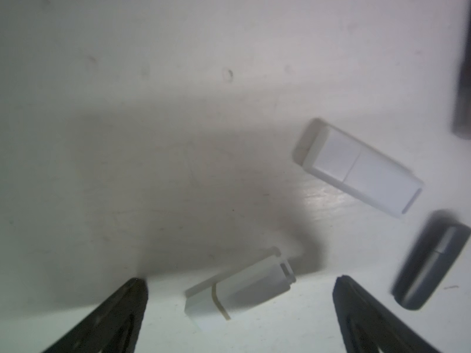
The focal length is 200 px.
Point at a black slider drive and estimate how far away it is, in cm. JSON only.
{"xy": [445, 234], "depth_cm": 9.7}
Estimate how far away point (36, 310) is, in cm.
9.5
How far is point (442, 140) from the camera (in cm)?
8.8
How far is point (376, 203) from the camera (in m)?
0.088
